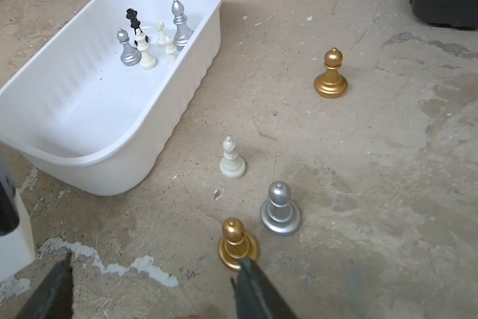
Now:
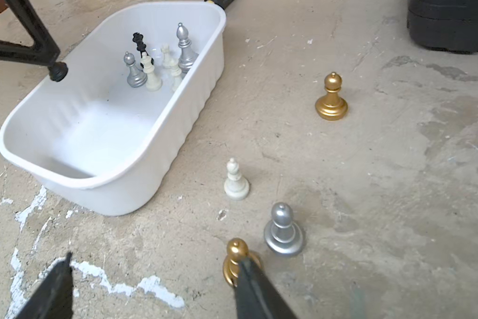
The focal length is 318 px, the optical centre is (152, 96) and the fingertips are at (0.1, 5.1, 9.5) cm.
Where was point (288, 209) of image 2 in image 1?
[286, 188]
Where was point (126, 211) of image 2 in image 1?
[119, 191]
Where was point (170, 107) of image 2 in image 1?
[164, 86]
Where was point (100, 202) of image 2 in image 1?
[93, 182]
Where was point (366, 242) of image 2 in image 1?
[364, 221]
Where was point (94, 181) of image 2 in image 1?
[87, 161]
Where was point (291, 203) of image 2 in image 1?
[288, 182]
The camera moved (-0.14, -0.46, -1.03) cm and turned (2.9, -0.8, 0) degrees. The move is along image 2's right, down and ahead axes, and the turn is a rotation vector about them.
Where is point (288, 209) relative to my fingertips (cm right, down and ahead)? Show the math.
Match in image 1: (286, 188)
Lens distortion: small
Without the rotation = (286, 188) rotated by (-2.9, 0.8, 0) degrees = (293, 206)
Disparity in x = 293 - 288 = 5 px, too small to triangulate
Depth by eye ≈ 19.9 cm
Right of the camera ≈ 8.6 cm
Down from the camera ≈ 6.6 cm
Offset = (right, down, depth) - fingertips = (8.6, 6.6, 19.9) - (0.1, 5.1, 9.5) = (8.5, 1.5, 10.4) cm
Would the fingertips close on that exact spot? no
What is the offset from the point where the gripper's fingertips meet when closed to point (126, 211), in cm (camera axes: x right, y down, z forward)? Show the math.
Match in image 1: (119, 191)
Lens distortion: small
Without the rotation = (119, 191) rotated by (-2.9, 0.8, 0) degrees = (123, 209)
Disparity in x = 123 - 126 = -3 px, too small to triangulate
Depth by eye ≈ 25.9 cm
Right of the camera ≈ -2.1 cm
Down from the camera ≈ 8.7 cm
Offset = (right, down, depth) - fingertips = (-2.1, 8.7, 25.9) - (0.1, 5.1, 9.5) = (-2.2, 3.6, 16.4) cm
Would the fingertips close on that exact spot? no
